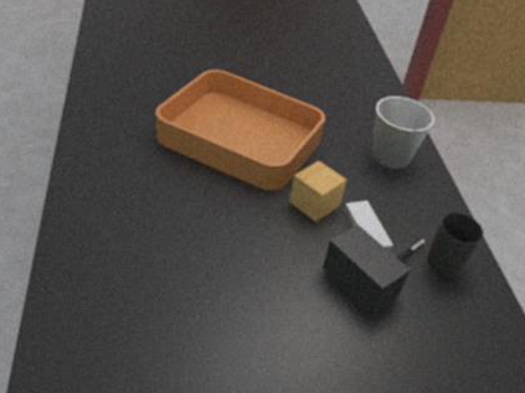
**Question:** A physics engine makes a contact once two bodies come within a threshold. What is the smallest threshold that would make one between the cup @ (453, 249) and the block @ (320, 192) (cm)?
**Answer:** approx. 14 centimetres

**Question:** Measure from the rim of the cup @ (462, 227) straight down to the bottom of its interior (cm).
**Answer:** approx. 6 centimetres

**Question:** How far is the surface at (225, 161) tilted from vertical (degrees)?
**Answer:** approx. 0 degrees

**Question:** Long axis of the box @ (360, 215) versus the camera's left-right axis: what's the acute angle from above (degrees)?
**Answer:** approx. 74 degrees

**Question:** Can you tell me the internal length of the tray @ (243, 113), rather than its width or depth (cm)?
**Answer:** approx. 21 centimetres

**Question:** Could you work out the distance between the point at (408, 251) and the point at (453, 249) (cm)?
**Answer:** approx. 7 centimetres

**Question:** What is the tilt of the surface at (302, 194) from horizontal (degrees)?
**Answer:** approx. 90 degrees

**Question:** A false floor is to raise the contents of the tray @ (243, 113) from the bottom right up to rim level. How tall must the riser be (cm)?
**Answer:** approx. 4 centimetres

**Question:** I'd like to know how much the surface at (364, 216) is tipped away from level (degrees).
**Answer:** approx. 0 degrees

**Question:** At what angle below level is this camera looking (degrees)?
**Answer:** approx. 42 degrees

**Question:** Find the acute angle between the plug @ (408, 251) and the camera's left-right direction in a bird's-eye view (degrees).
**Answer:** approx. 41 degrees

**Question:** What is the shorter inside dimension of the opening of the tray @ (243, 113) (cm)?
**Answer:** approx. 17 centimetres

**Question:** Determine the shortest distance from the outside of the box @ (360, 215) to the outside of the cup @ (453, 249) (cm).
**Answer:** approx. 5 centimetres

